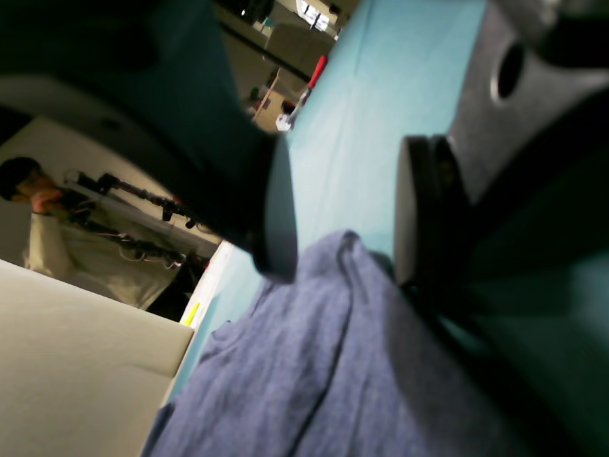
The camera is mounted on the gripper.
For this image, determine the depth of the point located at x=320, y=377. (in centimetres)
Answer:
roughly 14.3cm
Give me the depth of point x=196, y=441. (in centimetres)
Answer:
roughly 28.1cm
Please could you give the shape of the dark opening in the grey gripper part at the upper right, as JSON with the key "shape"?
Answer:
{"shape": "oval"}
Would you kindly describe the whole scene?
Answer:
The photo is a tilted close-up from a gripper, whose dark, blurry parts fill much of the top and right of the view. Between and below them is a bunched piece of bluish-purple fabric on a teal surface. In the background there is a pale, flat-sided object, some dark equipment and other clutter.
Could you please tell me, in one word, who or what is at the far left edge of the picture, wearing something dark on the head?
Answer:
Person
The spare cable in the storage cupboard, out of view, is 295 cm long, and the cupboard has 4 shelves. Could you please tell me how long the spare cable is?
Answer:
The spare cable is 295 cm long.
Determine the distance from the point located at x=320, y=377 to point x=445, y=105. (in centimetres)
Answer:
roughly 12.9cm
